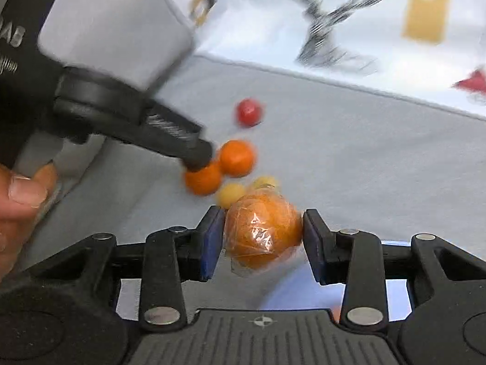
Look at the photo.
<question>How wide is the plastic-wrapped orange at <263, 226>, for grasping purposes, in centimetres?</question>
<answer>3.4 centimetres</answer>
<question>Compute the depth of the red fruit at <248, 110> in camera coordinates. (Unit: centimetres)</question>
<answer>40.0 centimetres</answer>
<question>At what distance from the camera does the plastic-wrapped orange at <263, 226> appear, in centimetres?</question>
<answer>13.7 centimetres</answer>
